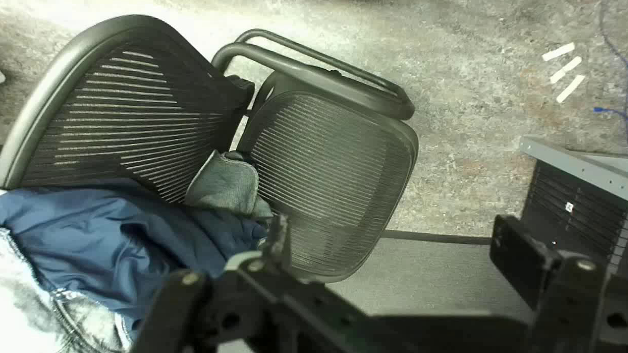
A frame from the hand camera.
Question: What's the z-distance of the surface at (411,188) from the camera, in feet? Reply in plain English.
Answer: Around 4.7 feet.

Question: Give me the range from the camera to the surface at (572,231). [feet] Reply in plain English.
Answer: The surface at (572,231) sits about 4.0 feet away.

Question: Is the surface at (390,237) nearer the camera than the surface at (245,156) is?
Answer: No

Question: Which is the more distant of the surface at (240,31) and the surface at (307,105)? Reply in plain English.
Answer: The surface at (240,31) is the more distant one.

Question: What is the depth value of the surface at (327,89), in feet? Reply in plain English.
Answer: Estimated at 2.6 feet.

